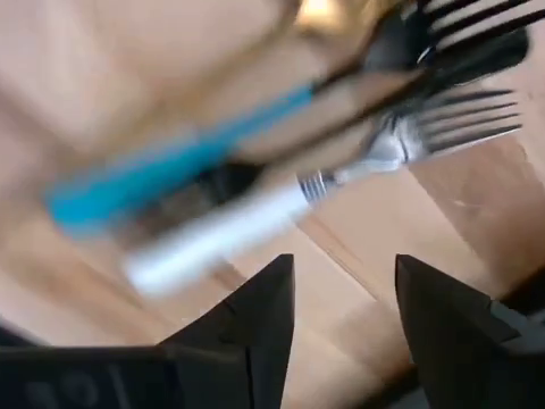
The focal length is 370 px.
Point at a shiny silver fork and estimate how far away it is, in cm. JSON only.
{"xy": [438, 125], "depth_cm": 15.9}
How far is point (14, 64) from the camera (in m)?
0.131
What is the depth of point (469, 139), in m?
0.164
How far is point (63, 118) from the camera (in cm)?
14.0
